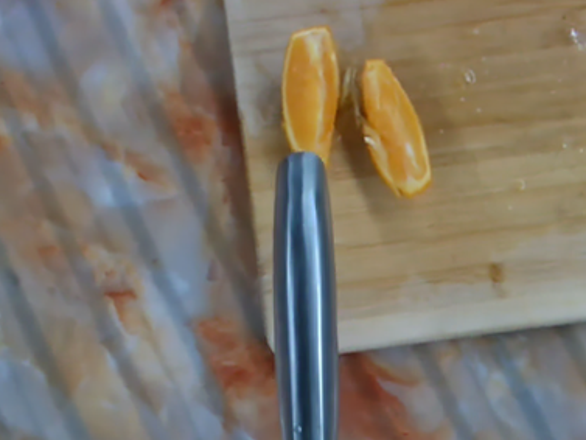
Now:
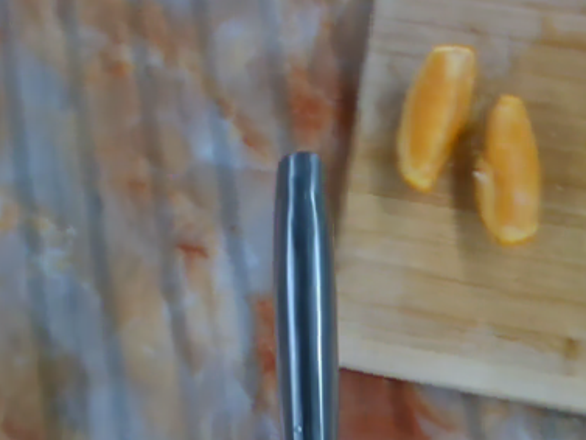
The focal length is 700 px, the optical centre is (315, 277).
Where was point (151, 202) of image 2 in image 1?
[67, 262]
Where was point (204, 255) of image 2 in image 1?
[133, 296]
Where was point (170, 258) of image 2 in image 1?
[101, 310]
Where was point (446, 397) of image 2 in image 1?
[403, 355]
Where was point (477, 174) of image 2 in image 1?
[368, 140]
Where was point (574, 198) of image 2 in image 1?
[458, 136]
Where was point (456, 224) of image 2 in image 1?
[361, 192]
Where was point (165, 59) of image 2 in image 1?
[40, 122]
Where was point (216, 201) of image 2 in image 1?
[130, 241]
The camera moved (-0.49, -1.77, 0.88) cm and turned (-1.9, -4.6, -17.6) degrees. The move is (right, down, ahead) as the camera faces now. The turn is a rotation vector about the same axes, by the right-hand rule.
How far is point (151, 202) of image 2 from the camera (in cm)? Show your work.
In image 1: (67, 262)
Lens distortion: small
Without the rotation = (67, 262) rotated by (1.9, 4.6, 17.6) degrees = (146, 175)
Disparity in y = 175 − 202 = -27 px
Pixels from centre = 175 − 277 = -102 px
Depth = (focal length × move down − pixels from centre × move ahead) / disparity = (700 × (-1.77) − (-102) × 0.88) / (-27) = (-1239 − (-89.76)) / (-27) = -1149.24 / (-27) = 42.6 cm
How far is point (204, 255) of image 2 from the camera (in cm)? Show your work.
In image 1: (133, 296)
Lens distortion: small
Without the rotation = (133, 296) rotated by (1.9, 4.6, 17.6) degrees = (197, 226)
Disparity in y = 226 − 255 = -29 px
Pixels from centre = 226 − 277 = -51 px
Depth = (focal length × move down − pixels from centre × move ahead) / disparity = (700 × (-1.77) − (-51) × 0.88) / (-29) = (-1239 − (-44.88)) / (-29) = -1194.12 / (-29) = 41.2 cm
